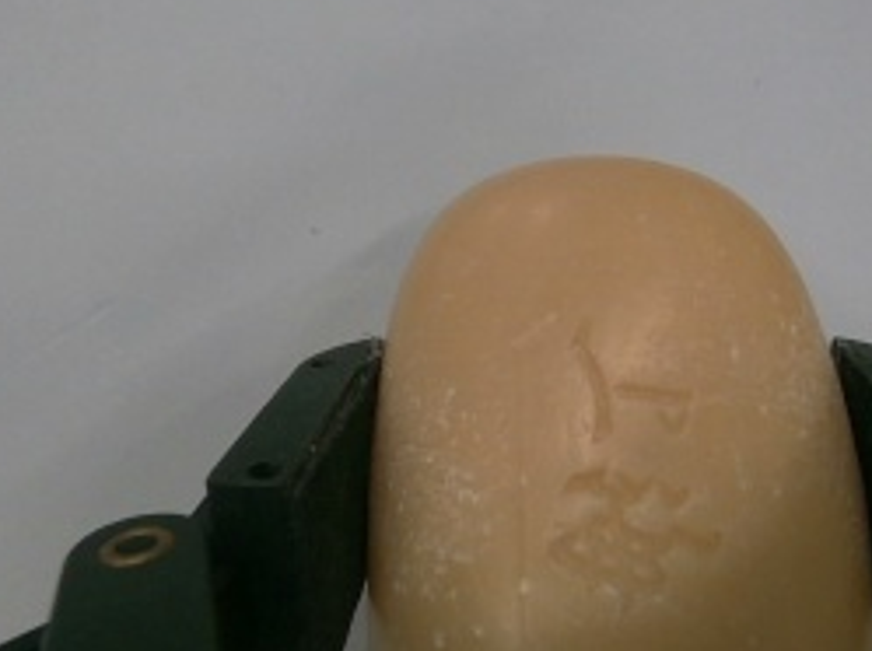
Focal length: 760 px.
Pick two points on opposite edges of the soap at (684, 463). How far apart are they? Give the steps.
Physical size: about 5.2 cm
Endpoints: (372, 463), (856, 463)
Apparent size = 856 - 372 = 484 px
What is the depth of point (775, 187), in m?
0.137
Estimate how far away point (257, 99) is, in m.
0.144
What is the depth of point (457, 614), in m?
0.070
